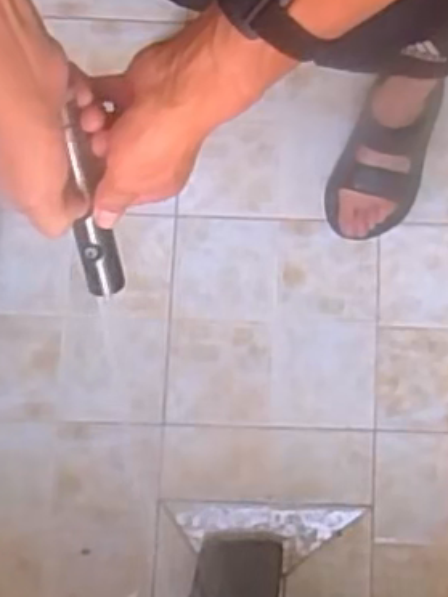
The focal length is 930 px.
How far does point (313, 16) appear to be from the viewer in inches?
17.40

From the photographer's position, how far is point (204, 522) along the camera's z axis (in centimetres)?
130.3

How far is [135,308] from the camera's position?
1334 mm

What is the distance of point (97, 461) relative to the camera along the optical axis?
4.289 feet

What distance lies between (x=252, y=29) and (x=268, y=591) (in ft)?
2.825

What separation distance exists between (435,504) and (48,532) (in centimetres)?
51.7

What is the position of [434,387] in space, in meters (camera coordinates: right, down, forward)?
(0.299, 0.125, 1.312)

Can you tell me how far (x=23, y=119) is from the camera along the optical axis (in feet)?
1.665

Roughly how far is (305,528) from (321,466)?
8.5 cm

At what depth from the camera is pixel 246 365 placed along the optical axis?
1.335 m

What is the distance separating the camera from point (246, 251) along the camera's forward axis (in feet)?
4.471

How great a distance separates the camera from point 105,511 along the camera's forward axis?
1296 mm

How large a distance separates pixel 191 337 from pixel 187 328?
15 mm

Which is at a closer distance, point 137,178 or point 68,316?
point 137,178

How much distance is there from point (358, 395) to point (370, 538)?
19.1cm

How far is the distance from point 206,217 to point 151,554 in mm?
466

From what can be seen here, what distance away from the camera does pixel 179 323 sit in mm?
1332

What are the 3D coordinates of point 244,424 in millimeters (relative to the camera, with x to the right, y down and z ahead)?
(32, 173, 1326)

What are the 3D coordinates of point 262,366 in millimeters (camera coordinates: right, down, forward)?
(56, 94, 1336)
